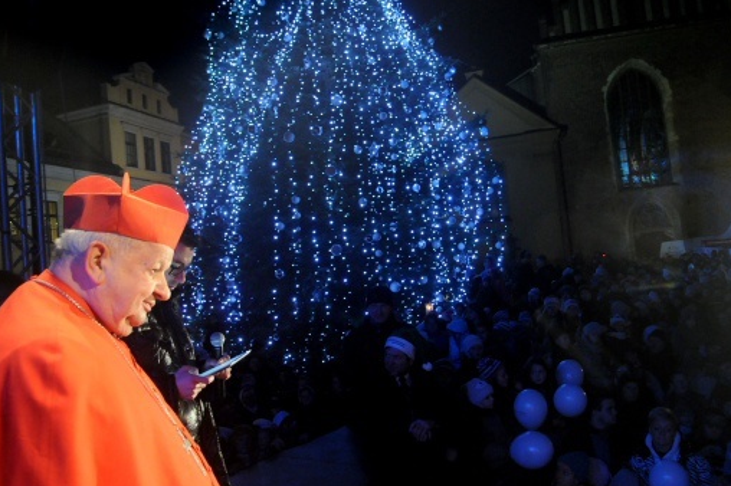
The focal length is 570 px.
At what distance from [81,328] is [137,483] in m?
0.44

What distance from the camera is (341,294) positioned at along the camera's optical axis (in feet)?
31.5

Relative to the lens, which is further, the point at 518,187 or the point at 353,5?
the point at 518,187

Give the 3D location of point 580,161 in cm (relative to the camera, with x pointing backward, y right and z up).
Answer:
(-2842, 1077, 408)

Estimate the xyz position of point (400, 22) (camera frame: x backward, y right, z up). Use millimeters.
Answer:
(-11321, 703, 4397)

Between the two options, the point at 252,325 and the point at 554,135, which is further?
the point at 554,135

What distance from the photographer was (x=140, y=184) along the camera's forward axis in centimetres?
2637

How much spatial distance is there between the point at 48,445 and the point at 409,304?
8.94 meters

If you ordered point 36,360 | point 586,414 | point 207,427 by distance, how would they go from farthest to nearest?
point 586,414 → point 207,427 → point 36,360

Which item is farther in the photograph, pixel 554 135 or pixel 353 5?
pixel 554 135

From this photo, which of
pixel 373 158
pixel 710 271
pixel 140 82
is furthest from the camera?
pixel 140 82

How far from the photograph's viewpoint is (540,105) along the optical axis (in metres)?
29.7

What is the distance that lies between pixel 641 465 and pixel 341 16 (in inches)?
345

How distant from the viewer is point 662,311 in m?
11.5

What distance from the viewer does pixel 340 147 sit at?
9.80 meters

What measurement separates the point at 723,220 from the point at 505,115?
37.8 ft

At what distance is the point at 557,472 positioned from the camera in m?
4.41

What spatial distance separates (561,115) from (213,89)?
870 inches

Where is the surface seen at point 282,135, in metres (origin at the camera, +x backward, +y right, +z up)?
(-9.96, -1.44, 1.87)

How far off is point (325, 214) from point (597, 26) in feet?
82.5

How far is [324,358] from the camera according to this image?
964 centimetres

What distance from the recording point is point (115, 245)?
173cm

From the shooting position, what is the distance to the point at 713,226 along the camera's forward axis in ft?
89.2
